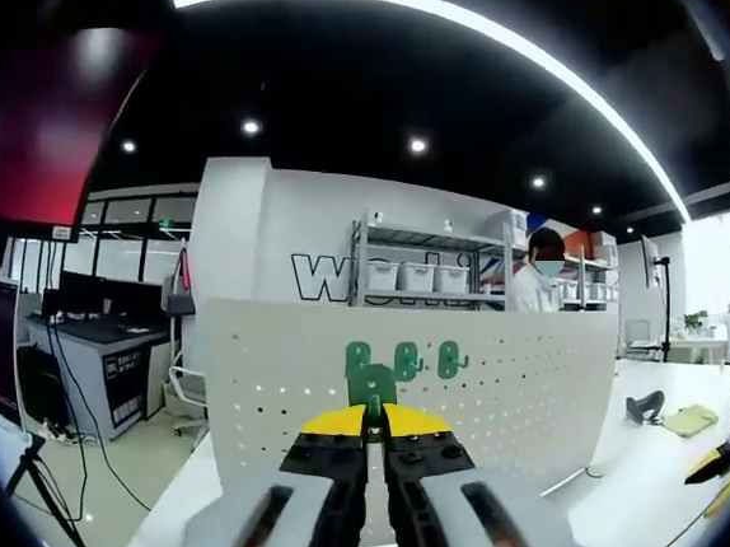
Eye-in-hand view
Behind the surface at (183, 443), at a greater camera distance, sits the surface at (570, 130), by 0.6 m.
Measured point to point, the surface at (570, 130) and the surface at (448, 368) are 3.2 m apart.
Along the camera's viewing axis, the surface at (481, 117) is 2.2 m out.
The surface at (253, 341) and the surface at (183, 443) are 2.0 m apart.
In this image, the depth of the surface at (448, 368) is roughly 0.3 m.
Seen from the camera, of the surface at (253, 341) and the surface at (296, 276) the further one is the surface at (296, 276).
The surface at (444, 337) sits 0.3 m from the camera.
